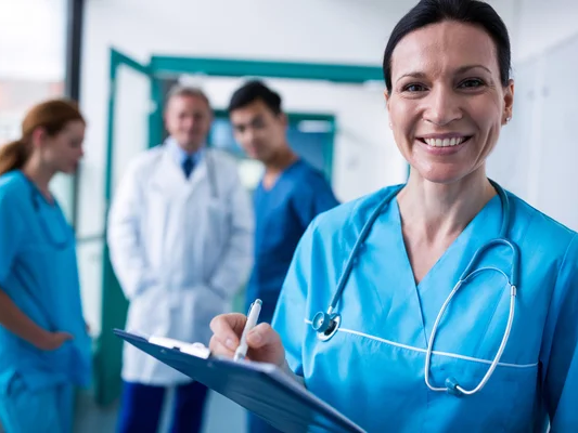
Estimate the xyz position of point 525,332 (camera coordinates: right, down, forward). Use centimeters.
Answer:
(31, 15, 71)

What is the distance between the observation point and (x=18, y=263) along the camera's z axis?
58.8 inches

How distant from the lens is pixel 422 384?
2.45 feet

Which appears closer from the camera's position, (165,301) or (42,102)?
(42,102)

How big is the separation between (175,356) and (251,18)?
263cm

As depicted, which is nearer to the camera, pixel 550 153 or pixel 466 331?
pixel 466 331

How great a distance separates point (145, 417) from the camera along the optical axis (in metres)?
1.89

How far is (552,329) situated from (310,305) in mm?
355

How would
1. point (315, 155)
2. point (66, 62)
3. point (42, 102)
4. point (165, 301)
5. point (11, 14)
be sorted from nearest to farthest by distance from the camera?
point (42, 102) → point (165, 301) → point (11, 14) → point (66, 62) → point (315, 155)

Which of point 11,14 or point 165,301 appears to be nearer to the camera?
point 165,301

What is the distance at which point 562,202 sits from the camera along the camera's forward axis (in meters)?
1.62

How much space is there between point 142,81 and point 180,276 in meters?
1.22

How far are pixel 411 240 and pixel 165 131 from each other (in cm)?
232

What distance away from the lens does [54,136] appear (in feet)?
5.27

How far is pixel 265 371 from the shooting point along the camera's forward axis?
0.51 meters

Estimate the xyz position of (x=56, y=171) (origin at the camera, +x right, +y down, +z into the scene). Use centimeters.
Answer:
(-70, -14, 167)

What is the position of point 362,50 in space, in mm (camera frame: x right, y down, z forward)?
(396, -894, 2946)

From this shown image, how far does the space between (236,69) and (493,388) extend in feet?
7.00

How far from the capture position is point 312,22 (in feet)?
9.67

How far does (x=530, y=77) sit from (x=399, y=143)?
1.29 metres

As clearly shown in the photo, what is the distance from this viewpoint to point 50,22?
104 inches

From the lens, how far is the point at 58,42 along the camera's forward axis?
2712 mm

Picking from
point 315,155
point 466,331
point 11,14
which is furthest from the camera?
point 315,155
